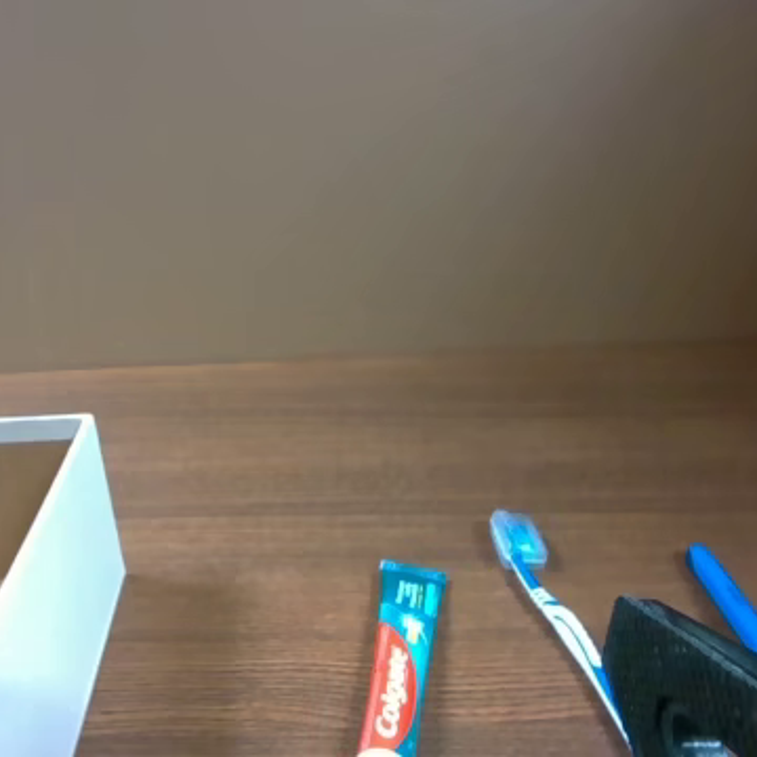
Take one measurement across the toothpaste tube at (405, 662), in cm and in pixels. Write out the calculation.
Physical size: about 2.4 cm
Endpoints: (374, 658), (428, 665)
Size in the image = sqrt((428 - 374)^2 + (665 - 658)^2) = 54 px
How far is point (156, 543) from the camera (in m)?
0.40
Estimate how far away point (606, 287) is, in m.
0.61
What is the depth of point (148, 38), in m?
0.51
